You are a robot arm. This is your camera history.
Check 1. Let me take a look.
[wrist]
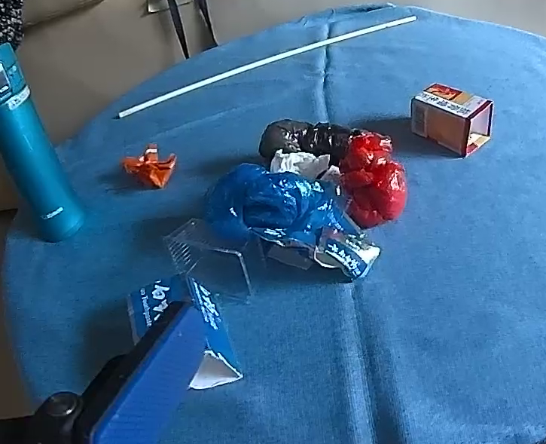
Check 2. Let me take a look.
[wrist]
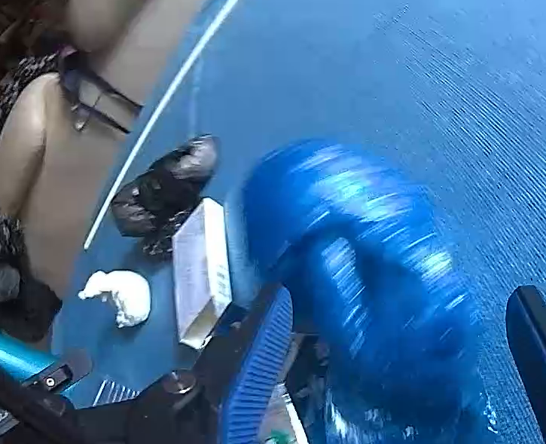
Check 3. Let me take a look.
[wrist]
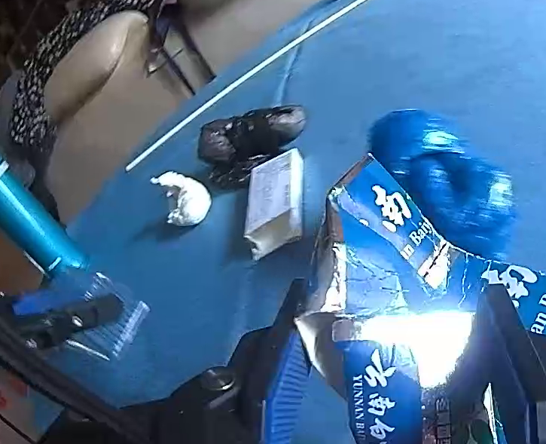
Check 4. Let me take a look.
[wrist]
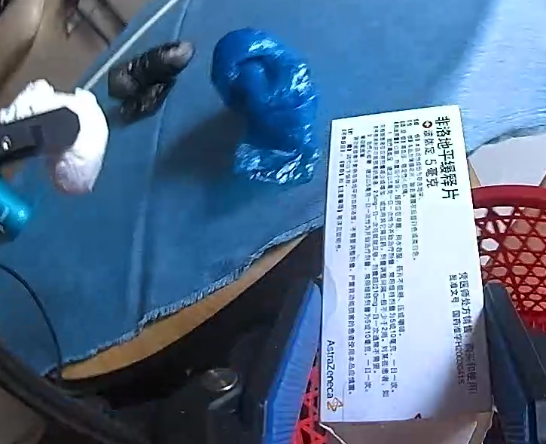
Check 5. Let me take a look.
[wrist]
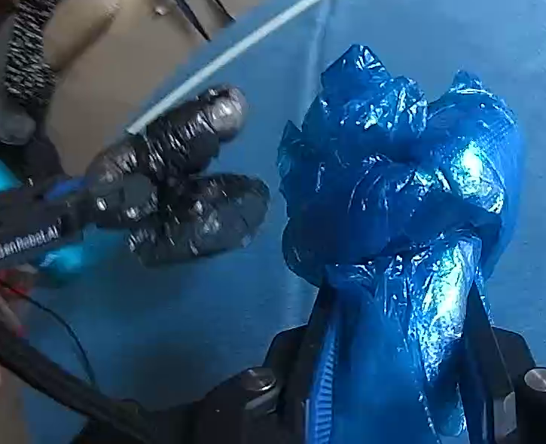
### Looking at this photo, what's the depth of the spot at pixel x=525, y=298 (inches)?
7.6 in

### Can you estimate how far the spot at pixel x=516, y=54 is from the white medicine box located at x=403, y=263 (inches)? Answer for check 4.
9.1 in

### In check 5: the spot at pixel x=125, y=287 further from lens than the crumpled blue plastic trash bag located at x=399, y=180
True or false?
true

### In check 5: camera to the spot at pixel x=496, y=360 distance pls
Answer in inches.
3.2 in

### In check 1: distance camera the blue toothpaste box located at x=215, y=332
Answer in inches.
13.6 in

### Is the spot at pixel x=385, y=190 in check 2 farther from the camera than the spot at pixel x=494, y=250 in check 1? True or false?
false

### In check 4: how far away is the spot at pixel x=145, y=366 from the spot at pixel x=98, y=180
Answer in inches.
11.0 in

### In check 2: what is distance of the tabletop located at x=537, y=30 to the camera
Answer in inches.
6.6 in

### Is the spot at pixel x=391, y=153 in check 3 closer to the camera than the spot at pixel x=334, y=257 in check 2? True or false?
false

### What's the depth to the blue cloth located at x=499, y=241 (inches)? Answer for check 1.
14.5 in

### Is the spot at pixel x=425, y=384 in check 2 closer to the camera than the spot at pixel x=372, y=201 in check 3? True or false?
true

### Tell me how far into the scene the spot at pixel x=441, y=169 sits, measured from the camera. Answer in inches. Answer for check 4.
5.2 in

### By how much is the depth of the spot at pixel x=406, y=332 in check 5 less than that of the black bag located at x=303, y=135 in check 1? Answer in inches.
15.0 in

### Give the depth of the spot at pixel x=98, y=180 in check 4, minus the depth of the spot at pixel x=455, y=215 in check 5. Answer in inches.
16.2 in

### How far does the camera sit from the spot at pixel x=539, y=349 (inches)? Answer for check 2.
3.2 in

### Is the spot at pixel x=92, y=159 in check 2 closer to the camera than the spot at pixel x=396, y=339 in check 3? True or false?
false

